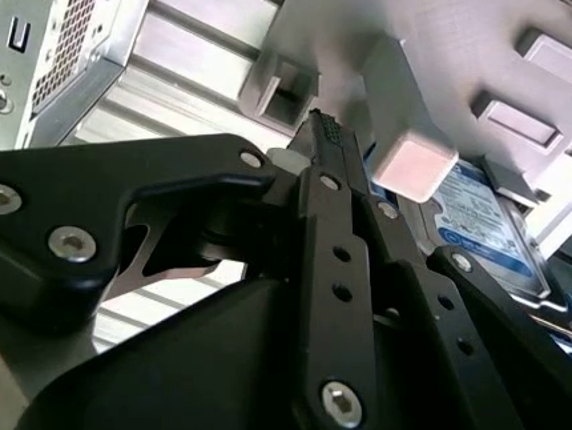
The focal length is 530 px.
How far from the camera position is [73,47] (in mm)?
259

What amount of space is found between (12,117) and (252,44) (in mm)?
184

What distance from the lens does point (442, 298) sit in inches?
3.79

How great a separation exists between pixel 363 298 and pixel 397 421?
1.9 centimetres

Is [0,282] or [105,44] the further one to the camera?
[105,44]

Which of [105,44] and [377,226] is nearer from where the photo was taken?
[377,226]

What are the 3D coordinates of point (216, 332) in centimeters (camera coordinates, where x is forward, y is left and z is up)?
(7.6, 1.0, -1.7)

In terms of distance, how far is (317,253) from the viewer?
3.55 inches

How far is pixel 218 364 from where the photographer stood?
0.234 ft

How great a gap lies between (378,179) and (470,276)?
0.108m

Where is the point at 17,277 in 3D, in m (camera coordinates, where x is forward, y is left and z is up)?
(0.069, 0.035, -0.008)

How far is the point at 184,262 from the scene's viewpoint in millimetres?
113

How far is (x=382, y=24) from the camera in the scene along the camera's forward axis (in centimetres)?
31.6

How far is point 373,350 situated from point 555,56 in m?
0.303

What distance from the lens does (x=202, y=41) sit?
33.2 centimetres

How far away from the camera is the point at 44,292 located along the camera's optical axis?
6.8cm

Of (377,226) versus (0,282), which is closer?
(0,282)

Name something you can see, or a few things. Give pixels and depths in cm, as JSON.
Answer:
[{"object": "disk", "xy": [488, 224], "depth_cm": 29.9}]
